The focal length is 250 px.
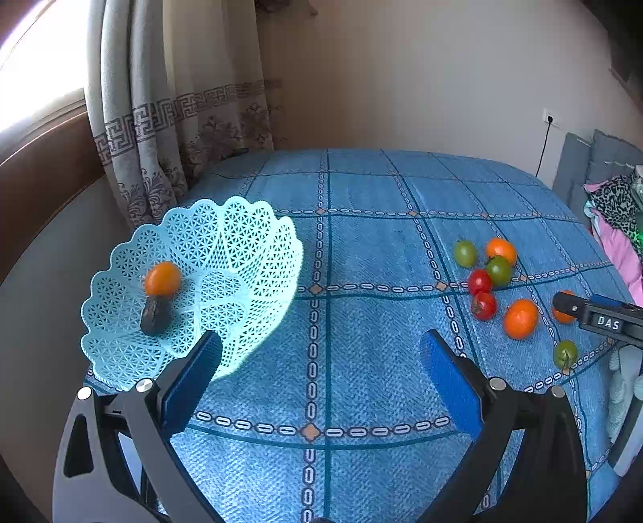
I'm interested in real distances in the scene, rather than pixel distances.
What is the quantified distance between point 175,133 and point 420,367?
45.6 centimetres

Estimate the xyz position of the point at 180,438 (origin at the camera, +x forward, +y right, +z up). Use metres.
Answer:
(0.128, -0.103, -0.129)

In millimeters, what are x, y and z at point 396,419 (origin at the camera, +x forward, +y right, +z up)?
(145, 54, -110)

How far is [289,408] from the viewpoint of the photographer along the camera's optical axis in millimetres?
152

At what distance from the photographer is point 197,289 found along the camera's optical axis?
0.750 feet

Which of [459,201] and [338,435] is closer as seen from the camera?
[338,435]

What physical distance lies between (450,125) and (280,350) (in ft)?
4.105

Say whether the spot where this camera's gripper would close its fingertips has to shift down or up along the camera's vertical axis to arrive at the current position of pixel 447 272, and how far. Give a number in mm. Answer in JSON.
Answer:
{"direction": "up", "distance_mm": 26}

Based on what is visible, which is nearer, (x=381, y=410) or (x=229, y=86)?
(x=381, y=410)

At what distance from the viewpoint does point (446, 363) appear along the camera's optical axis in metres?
0.082

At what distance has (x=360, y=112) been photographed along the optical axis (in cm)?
96.7

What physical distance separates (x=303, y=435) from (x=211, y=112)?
2.067 ft

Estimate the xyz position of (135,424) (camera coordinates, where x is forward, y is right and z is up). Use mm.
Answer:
(44, -52, -45)

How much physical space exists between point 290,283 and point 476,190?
393mm

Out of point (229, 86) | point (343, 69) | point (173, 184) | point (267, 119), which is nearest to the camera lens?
point (173, 184)

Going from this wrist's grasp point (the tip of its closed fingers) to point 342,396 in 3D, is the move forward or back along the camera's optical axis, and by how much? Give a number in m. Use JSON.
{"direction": "forward", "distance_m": 0.028}

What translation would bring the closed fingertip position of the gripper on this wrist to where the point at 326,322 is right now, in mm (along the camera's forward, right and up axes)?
(73, 6, -14)

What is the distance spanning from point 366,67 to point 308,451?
4.000ft

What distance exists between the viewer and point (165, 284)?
0.677 ft

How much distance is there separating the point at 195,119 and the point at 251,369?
447 millimetres

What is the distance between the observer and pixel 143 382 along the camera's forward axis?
0.062 meters

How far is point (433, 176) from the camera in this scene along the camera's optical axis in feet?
1.352

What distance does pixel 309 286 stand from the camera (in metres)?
0.235

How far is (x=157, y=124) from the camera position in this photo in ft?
0.885

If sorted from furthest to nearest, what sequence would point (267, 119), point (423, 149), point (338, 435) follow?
point (423, 149), point (267, 119), point (338, 435)

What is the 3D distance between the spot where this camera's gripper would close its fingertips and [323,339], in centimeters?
6.7

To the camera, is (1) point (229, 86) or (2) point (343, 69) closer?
(1) point (229, 86)
